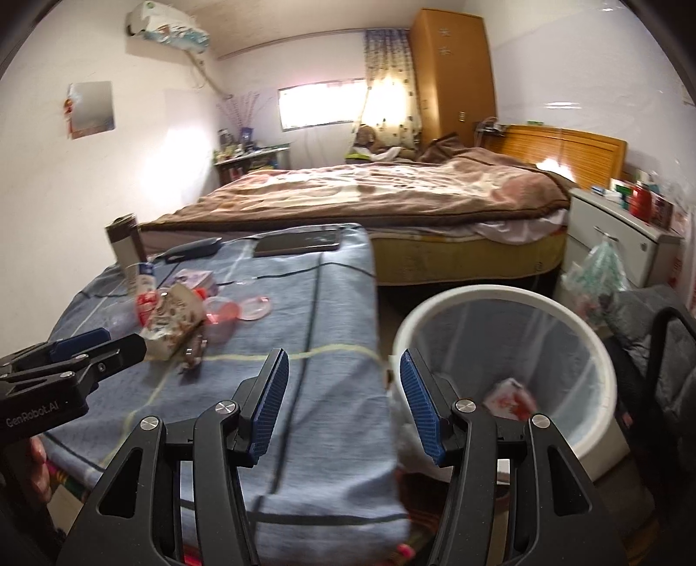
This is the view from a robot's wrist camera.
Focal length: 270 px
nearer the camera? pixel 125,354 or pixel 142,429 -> pixel 142,429
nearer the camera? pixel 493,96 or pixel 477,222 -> pixel 477,222
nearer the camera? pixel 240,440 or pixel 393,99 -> pixel 240,440
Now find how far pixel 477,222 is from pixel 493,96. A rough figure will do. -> 1.81 m
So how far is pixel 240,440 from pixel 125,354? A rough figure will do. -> 0.11 m
